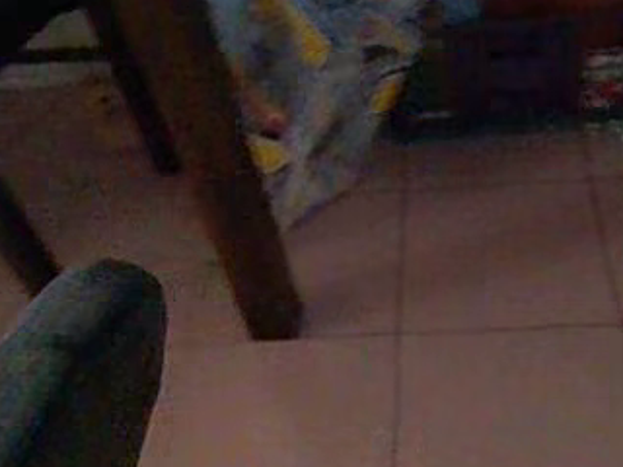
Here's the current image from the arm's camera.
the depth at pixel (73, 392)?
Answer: 7.2 cm
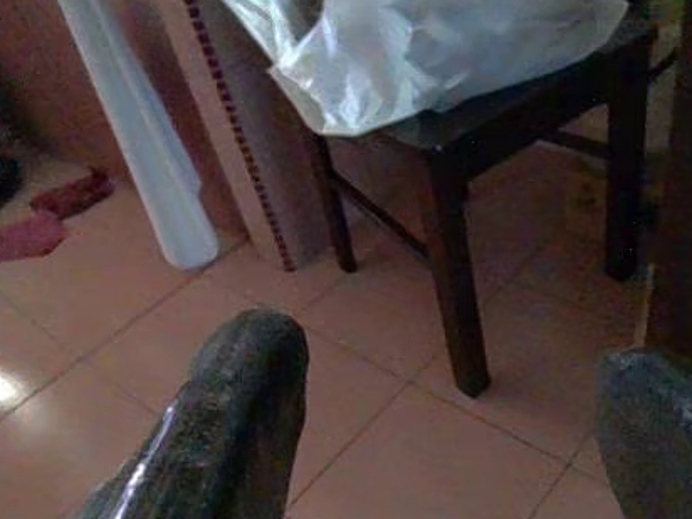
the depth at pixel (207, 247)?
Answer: 137.0 cm
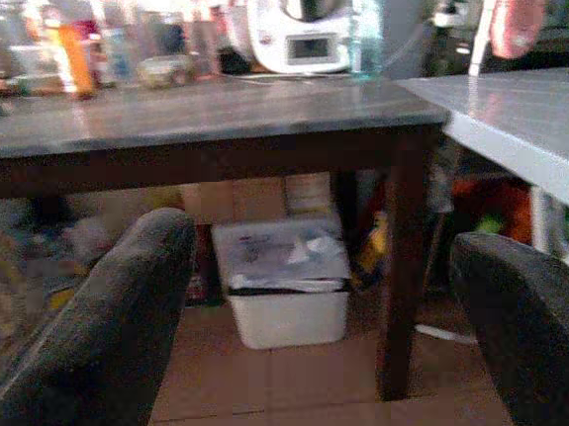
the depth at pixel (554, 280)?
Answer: 7.2 cm
